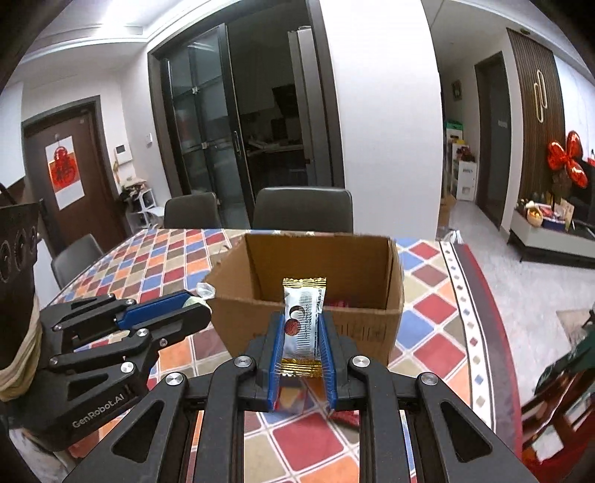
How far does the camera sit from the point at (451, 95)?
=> About 2647 millimetres from the camera.
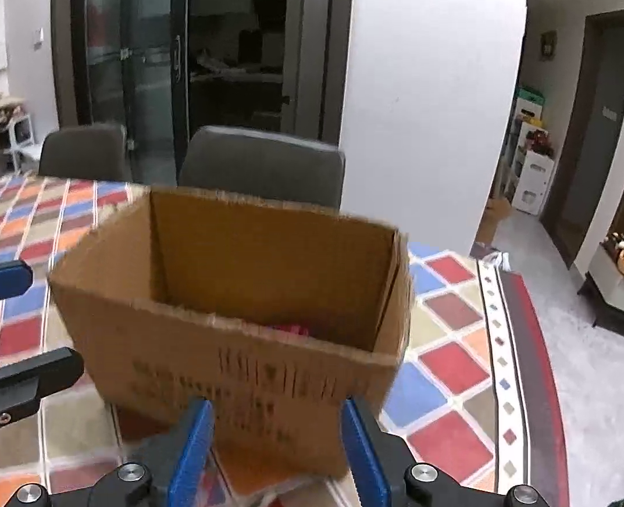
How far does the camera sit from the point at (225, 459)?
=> About 246 millimetres from the camera.
